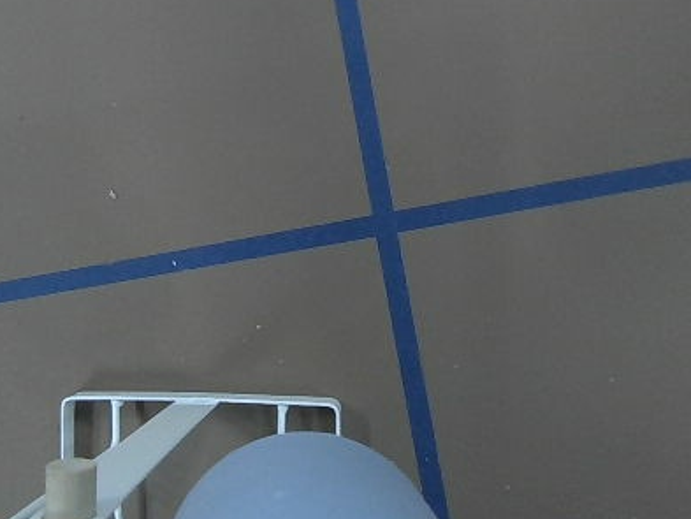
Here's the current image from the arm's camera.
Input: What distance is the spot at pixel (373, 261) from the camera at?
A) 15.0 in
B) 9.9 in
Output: A)
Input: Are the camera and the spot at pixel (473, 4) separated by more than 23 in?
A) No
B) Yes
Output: A)
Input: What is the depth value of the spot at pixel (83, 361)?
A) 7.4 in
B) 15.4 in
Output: B)
